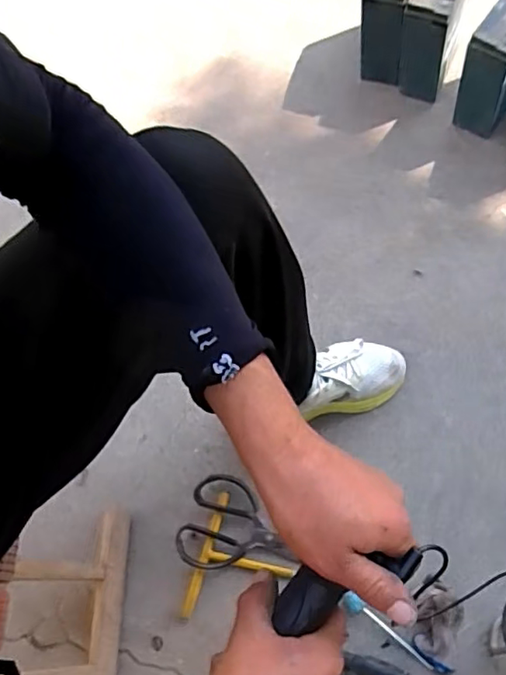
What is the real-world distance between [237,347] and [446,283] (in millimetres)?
683

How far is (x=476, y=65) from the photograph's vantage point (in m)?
0.975

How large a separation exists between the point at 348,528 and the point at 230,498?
1.693 ft

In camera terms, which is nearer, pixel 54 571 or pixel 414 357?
pixel 54 571

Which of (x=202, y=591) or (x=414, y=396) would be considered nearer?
(x=202, y=591)

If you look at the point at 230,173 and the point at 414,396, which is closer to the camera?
the point at 230,173

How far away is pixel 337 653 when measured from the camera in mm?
311

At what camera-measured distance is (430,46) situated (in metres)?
1.021

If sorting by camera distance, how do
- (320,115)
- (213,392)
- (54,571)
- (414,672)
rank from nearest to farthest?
(213,392), (414,672), (54,571), (320,115)

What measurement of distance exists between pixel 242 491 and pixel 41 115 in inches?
22.91

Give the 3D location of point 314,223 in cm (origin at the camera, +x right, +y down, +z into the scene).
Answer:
(11.7, -18.6, 99.7)

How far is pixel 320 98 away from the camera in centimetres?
112.8

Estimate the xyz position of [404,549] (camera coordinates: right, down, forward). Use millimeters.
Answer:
(94, 132, 315)

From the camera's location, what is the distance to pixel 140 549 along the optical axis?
796mm

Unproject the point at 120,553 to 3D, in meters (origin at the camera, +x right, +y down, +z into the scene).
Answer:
(-0.177, 0.304, 0.768)

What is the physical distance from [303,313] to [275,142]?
0.613m

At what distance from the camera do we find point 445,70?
1112 millimetres

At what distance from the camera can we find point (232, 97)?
1189 mm

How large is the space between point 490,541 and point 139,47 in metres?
1.464

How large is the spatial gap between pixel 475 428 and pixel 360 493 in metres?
0.563

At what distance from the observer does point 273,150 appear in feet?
3.599

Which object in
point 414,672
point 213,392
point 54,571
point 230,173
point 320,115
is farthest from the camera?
point 320,115

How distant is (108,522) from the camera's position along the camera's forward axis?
2.608 ft
